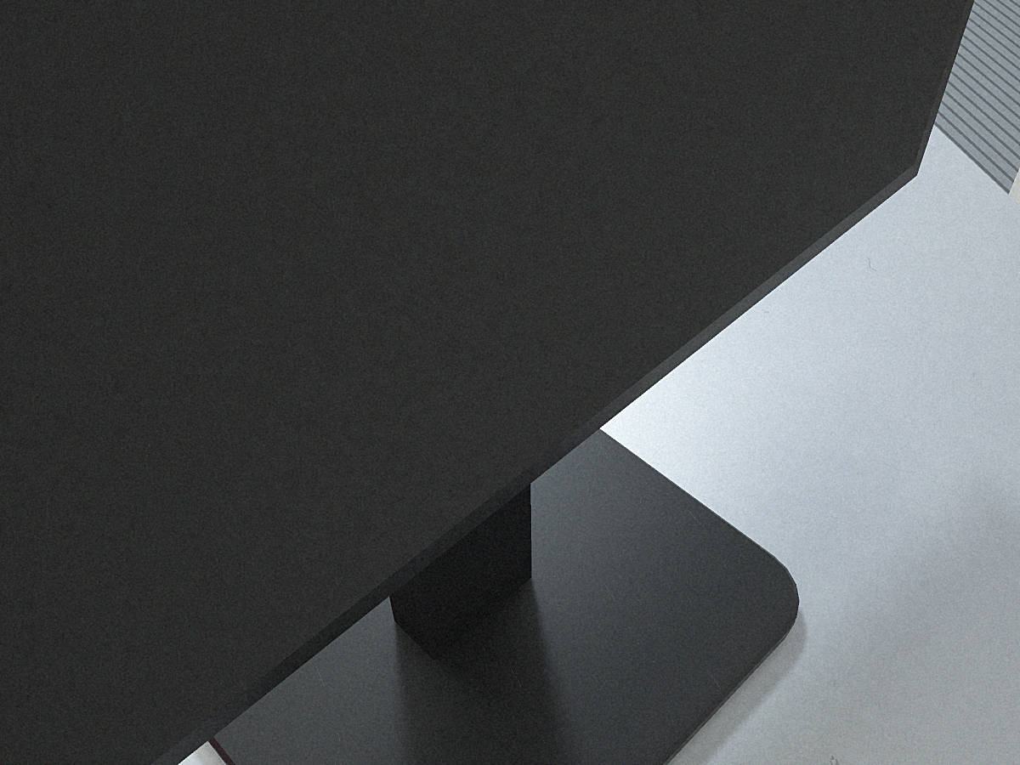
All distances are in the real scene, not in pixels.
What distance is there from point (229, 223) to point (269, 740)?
0.250 meters

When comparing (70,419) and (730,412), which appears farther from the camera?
(730,412)

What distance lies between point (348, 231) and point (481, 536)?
17.7 centimetres

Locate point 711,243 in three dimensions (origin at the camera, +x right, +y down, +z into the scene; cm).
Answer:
(7.1, -4.9, 35.9)

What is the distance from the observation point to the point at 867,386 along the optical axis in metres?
0.513

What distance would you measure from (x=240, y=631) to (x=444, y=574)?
10.5 cm

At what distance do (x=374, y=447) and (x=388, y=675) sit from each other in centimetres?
15.7

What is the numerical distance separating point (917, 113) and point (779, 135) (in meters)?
0.119

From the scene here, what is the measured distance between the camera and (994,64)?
1943 mm

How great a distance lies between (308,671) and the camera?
0.403m

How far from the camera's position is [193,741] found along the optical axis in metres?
0.293

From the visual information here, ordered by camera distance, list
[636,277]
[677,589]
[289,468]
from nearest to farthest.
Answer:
[289,468] → [636,277] → [677,589]

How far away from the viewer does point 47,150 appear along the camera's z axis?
166 millimetres

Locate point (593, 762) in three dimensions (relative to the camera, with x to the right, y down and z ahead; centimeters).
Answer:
(3.1, 14.1, 37.5)

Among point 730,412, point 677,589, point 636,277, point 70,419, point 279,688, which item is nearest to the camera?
point 70,419

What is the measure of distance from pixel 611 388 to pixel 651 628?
0.365 feet

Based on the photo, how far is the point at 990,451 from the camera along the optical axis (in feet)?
1.584

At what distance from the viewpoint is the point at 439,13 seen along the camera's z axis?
211 mm

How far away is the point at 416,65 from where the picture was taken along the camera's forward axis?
21.5 centimetres

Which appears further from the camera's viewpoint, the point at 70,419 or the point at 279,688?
the point at 279,688

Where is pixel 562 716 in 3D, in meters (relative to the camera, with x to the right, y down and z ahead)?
(0.020, 0.128, 0.387)

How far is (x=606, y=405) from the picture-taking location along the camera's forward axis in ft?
1.210

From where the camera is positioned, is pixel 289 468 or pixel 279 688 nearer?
pixel 289 468
